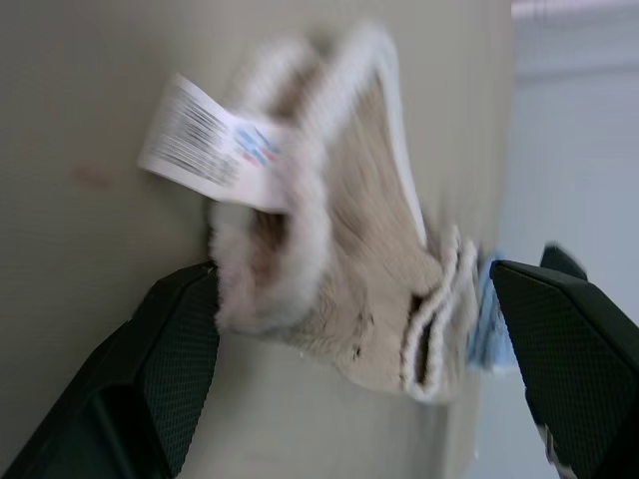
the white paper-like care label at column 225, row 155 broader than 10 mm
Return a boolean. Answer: True
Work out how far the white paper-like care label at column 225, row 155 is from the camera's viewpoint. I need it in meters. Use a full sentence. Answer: Relative to the camera, the white paper-like care label at column 225, row 155 sits at a depth of 0.088 m.
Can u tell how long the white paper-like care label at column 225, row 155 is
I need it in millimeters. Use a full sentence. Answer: From one end to the other, the white paper-like care label at column 225, row 155 is roughly 30 mm.
